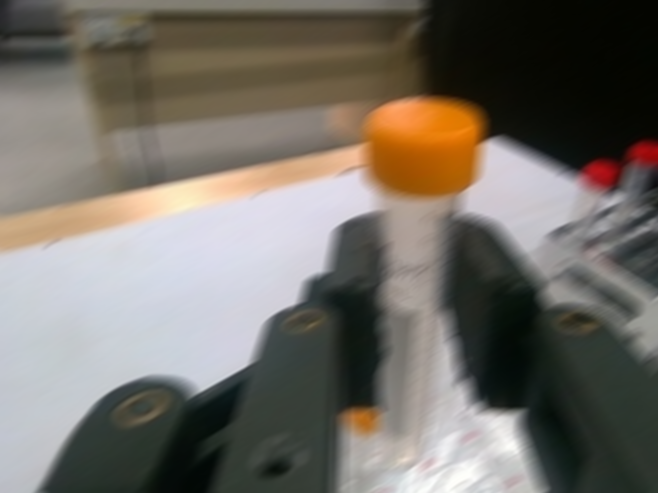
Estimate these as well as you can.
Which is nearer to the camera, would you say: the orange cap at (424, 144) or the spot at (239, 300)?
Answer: The orange cap at (424, 144).
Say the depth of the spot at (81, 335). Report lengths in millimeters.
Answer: 334 millimeters.
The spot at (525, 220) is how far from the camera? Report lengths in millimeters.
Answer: 485 millimeters.
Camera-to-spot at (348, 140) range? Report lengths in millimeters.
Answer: 2450 millimeters.
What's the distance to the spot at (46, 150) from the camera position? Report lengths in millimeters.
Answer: 2194 millimeters.
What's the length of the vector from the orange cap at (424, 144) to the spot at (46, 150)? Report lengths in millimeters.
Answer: 2548 millimeters.
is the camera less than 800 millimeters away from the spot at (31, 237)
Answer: Yes.
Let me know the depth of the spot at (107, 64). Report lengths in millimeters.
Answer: 1407 millimeters.
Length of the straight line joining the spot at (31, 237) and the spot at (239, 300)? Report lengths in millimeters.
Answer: 237 millimeters.
